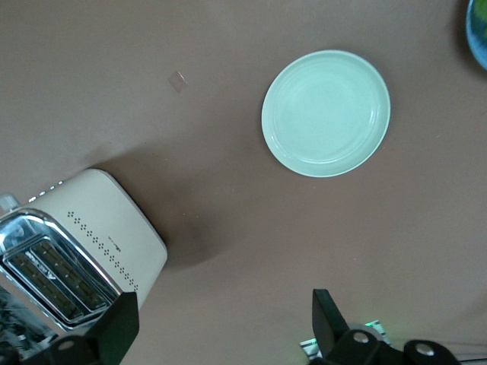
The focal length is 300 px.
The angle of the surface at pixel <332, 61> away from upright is 67°.
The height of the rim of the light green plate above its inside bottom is 1.7 centimeters.
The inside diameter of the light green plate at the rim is 18.9 centimeters.
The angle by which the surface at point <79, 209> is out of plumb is 1°.
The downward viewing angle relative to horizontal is 65°.
